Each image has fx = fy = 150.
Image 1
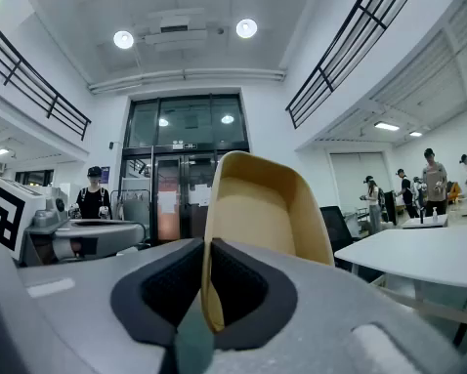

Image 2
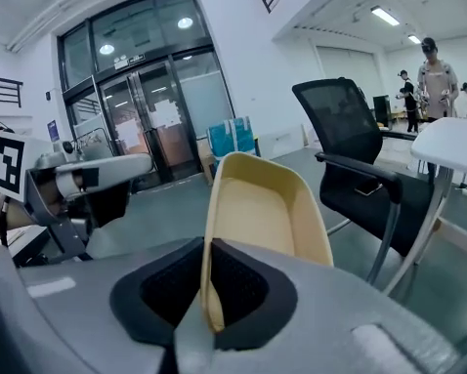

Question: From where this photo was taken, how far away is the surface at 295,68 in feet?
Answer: 7.5 feet

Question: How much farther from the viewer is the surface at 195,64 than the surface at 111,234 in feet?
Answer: 2.3 feet

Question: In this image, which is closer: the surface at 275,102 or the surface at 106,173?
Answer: The surface at 106,173

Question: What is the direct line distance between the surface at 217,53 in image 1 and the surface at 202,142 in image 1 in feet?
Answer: 8.6 feet

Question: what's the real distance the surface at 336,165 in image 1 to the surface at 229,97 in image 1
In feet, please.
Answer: 11.4 feet

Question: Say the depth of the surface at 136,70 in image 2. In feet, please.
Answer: 6.0 feet

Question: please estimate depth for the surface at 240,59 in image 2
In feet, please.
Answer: 6.6 feet

